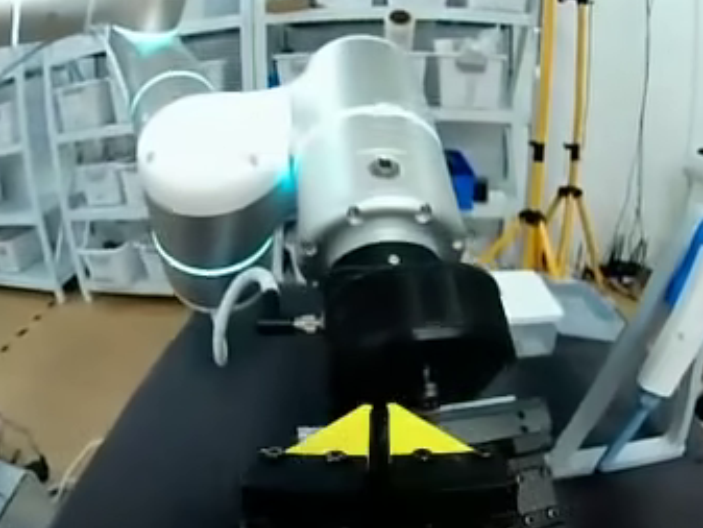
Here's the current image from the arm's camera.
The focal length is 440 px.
Tell me how far into the scene the point at 674,178 sits, measured from the camera. I need it in mm. Just the number.
2154
Next: depth of the point at 643,232 minus depth of the point at 649,63. I need it in mm. Just the number.
413
How far from the point at 176,272 is the point at 222,439 in mm? Just the number.
217
